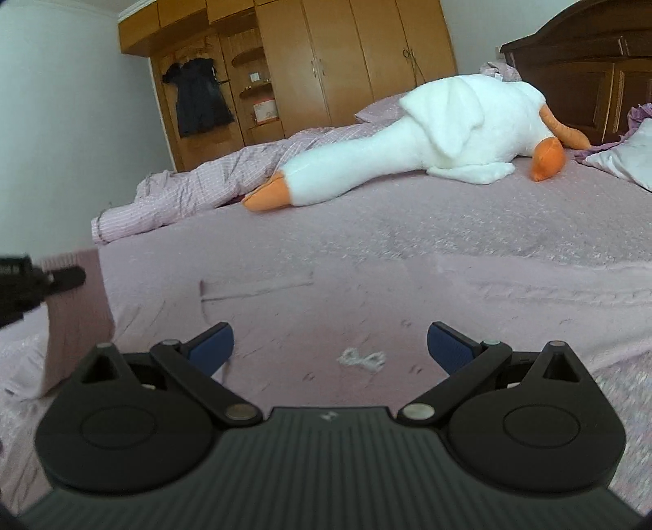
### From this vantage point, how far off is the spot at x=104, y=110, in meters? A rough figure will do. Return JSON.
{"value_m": 2.05}

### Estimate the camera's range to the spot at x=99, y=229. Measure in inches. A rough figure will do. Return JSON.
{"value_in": 33}

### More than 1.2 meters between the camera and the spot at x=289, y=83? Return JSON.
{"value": true}

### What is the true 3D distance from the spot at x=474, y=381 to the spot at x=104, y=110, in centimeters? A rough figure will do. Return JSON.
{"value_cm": 328}

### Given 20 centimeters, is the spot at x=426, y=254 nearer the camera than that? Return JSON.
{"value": false}

